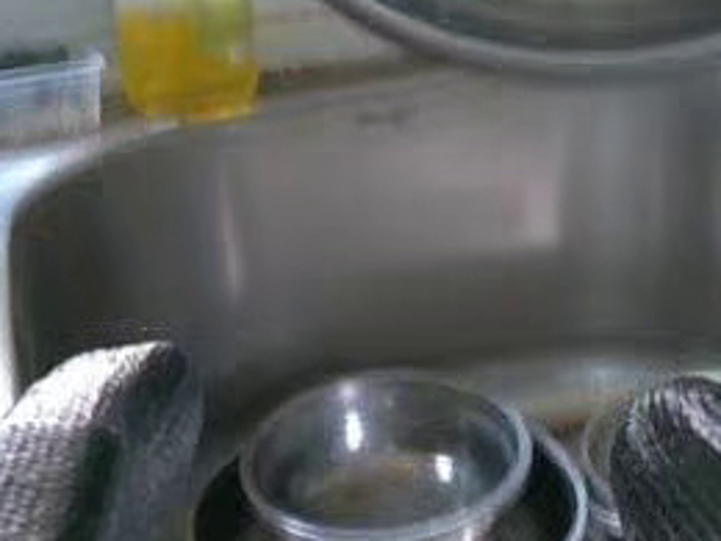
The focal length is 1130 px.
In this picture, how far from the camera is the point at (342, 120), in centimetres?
62.6 cm.
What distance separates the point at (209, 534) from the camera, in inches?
21.2 in.
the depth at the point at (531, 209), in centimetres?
66.4 cm.
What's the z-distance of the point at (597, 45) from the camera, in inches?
7.5 in.
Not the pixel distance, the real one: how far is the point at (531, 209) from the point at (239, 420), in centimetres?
20.9 cm.
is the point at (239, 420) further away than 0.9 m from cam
Nope.
